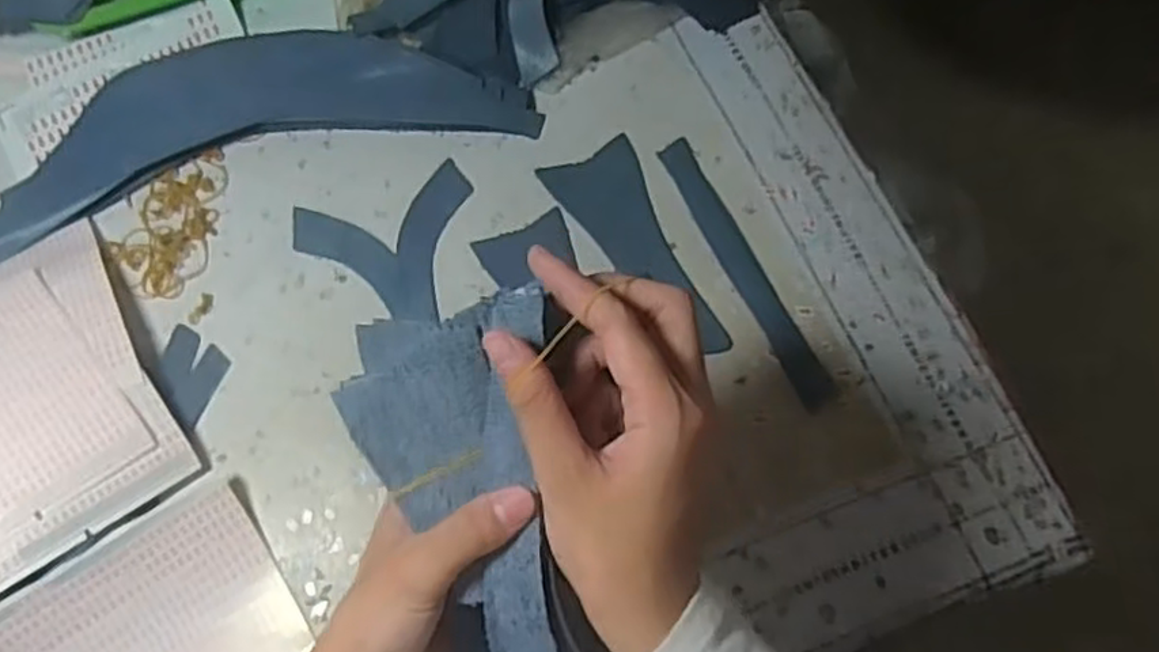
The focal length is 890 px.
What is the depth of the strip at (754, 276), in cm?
55.7
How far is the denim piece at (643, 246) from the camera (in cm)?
56.5
